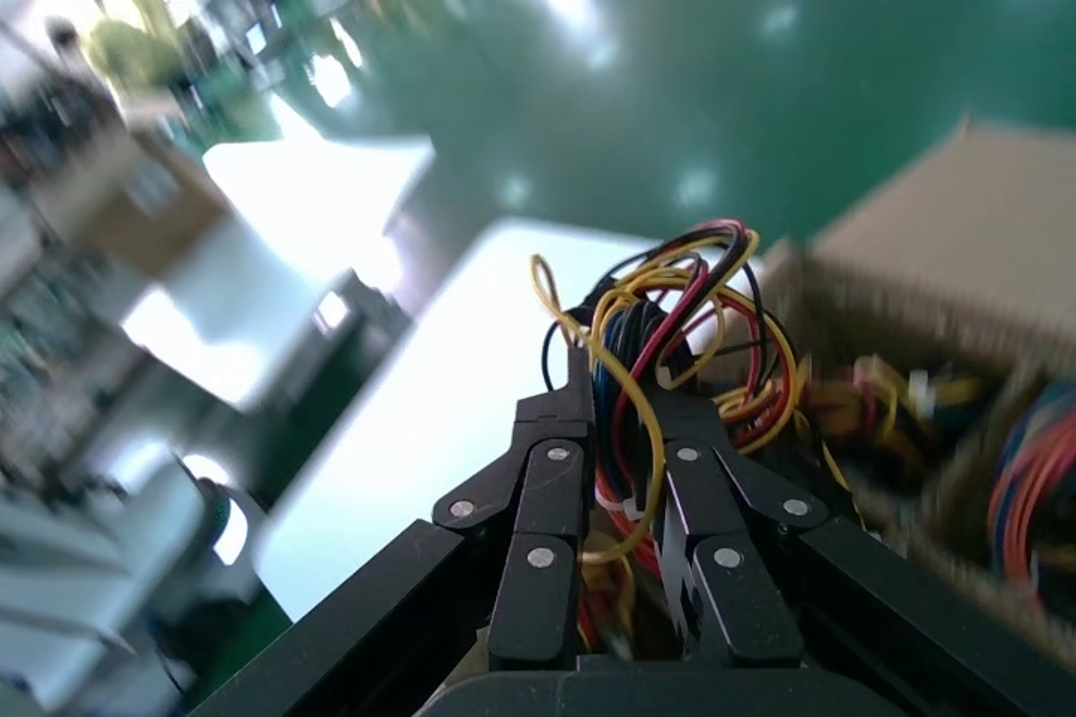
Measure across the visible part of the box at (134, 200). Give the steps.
Physical size ≈ 36.2 cm
Edge pixels: (82, 245), (186, 157)
Size in pixels = √((186 - 82)² + (245 - 157)²) = 136 px
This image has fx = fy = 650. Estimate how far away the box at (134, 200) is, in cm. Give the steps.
Depth = focal length × physical size / size in pixels = 650 × 36.2 / 136 = 173.0 cm
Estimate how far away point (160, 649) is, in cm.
190.4
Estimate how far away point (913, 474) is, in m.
0.261
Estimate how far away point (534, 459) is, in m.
0.119
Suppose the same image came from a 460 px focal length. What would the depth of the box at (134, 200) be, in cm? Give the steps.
Depth = focal length × physical size / size in pixels = 460 × 36.2 / 136 = 122.4 cm
